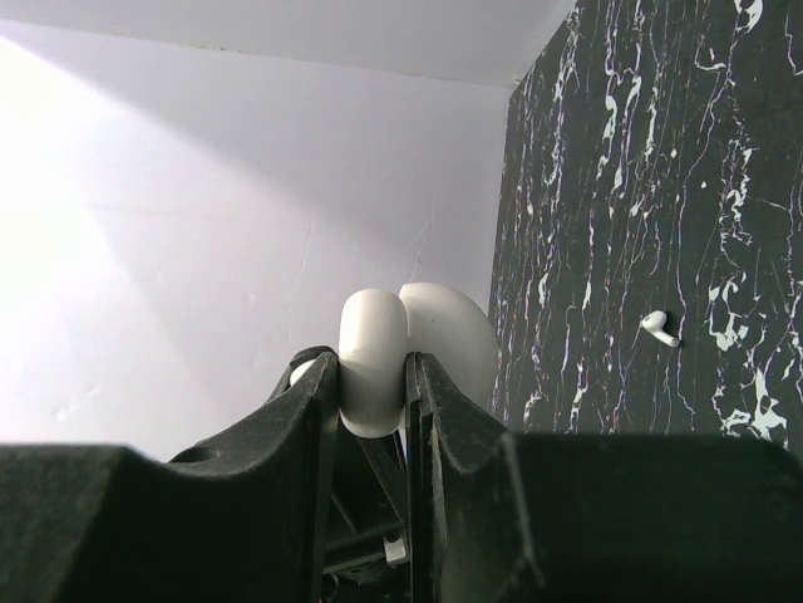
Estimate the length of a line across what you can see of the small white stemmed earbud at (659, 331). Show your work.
Actual size: about 2.4 cm
Edges: (650, 313), (666, 344)
Size in the image = sqrt((666 - 650)^2 + (344 - 313)^2) = 35 px
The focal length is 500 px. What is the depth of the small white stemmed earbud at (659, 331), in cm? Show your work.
Depth = focal length * actual size / size in the image = 500 * 2.4 / 35 = 34.3 cm
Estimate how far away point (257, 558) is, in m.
0.061
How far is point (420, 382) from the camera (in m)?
0.115
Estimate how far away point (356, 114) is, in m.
0.862
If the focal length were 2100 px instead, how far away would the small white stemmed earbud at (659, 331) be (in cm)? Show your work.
Depth = focal length * actual size / size in the image = 2100 * 2.4 / 35 = 144.0 cm
